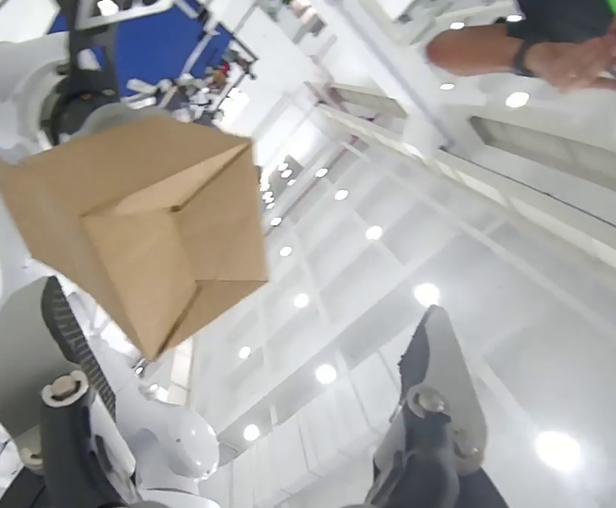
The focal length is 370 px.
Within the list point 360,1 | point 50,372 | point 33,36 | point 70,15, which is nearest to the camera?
point 50,372

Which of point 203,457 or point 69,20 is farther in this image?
point 203,457

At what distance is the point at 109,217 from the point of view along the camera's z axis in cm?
12.5

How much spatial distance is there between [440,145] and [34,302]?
7920mm

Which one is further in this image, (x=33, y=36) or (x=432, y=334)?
(x=33, y=36)

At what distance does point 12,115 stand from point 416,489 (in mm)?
335

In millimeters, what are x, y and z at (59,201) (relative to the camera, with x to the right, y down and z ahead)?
(-95, -21, 130)

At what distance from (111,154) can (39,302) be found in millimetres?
97

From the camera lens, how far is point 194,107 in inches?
84.12

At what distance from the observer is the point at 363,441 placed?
4.987 metres

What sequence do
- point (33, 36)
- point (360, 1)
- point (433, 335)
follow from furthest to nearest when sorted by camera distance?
point (360, 1) > point (33, 36) > point (433, 335)

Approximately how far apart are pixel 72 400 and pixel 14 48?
12.91 inches

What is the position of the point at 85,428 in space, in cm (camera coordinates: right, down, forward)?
(-4.8, 3.8, 6.9)

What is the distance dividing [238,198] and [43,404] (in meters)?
0.117

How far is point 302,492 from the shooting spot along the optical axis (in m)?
5.120

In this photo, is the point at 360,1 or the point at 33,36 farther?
the point at 360,1

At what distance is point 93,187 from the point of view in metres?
0.135

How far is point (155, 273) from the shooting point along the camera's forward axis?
0.151 meters

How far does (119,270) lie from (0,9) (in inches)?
16.00

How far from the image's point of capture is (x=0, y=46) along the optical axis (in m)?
0.265

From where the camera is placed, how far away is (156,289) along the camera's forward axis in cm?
15.4

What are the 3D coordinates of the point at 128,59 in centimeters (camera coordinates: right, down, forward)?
(-46.7, -51.4, 94.4)

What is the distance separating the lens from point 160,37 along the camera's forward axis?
94.1 cm
